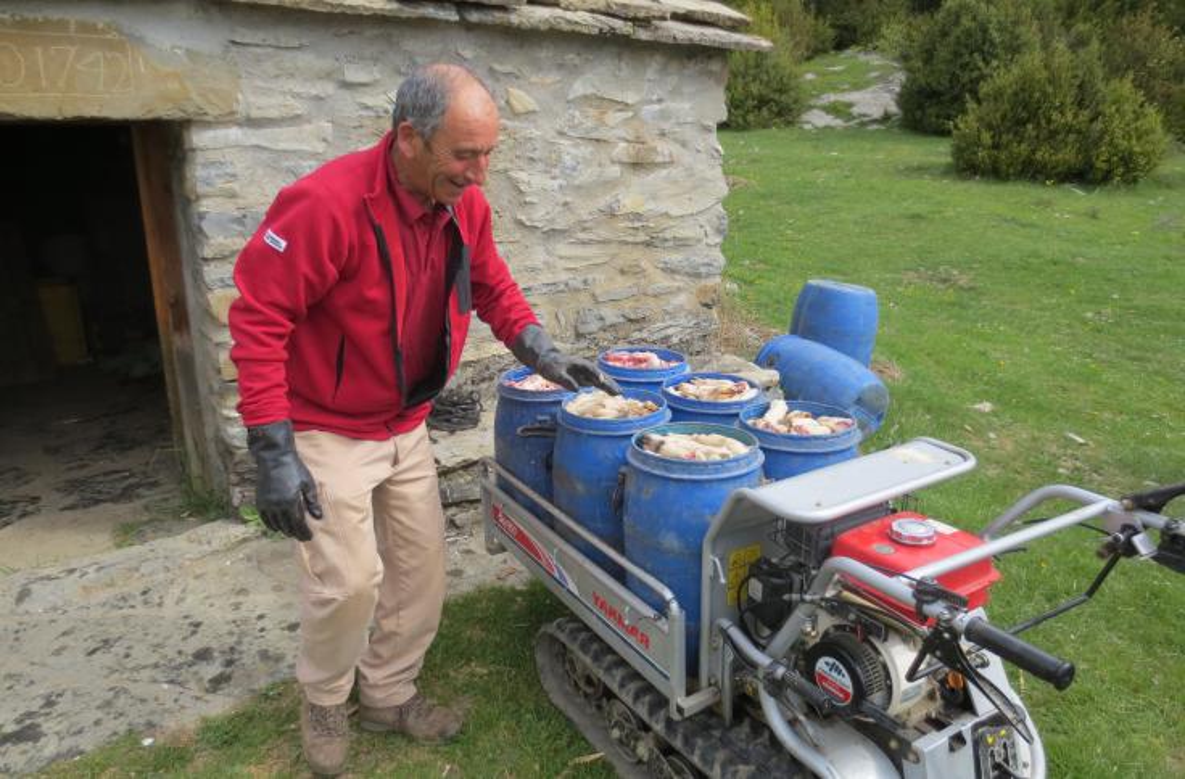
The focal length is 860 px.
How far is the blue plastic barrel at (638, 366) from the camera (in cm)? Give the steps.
Opposite edges: (597, 363), (689, 371)
Actual size ≈ 37.3 cm
Size in pixels = sqrt((689 - 597)^2 + (371 - 363)^2) = 92 px
Depth = focal length * actual size / size in pixels = 860 * 37.3 / 92 = 348.7 cm
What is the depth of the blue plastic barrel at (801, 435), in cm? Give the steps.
Opposite edges: (742, 429), (860, 429)
Actual size ≈ 38.6 cm
Size in pixels = 860 - 742 = 118 px
Depth = focal length * actual size / size in pixels = 860 * 38.6 / 118 = 281.3 cm
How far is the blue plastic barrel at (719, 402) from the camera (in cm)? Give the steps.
Opposite edges: (662, 390), (761, 397)
Actual size ≈ 36.4 cm
Size in pixels = sqrt((761 - 662)^2 + (397 - 390)^2) = 99 px
Depth = focal length * actual size / size in pixels = 860 * 36.4 / 99 = 316.2 cm
